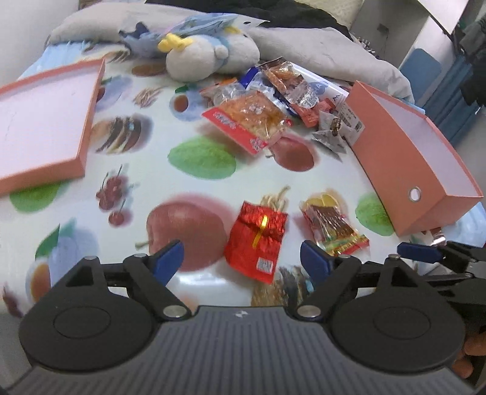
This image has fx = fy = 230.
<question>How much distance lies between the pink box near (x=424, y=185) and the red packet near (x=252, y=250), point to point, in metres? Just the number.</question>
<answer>0.278</answer>
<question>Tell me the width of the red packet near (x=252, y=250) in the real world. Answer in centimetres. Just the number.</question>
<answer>5.1</answer>
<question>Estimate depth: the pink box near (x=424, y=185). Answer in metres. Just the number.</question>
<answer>0.262</answer>
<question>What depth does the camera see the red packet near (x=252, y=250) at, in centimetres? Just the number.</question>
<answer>20.9</answer>
